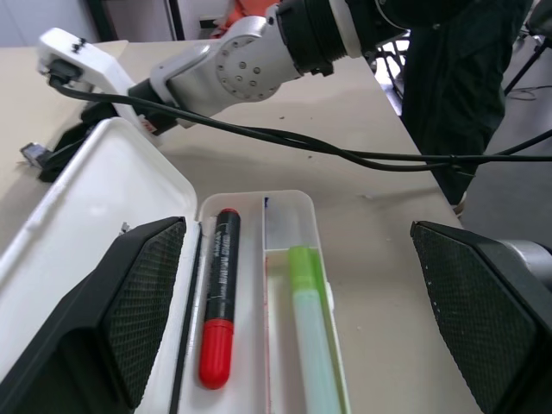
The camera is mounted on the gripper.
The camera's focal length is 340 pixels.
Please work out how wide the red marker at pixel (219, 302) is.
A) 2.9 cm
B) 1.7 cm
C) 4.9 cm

B

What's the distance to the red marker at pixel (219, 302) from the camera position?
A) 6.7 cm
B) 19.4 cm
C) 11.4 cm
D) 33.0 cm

B

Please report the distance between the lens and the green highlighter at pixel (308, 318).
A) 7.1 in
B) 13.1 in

A

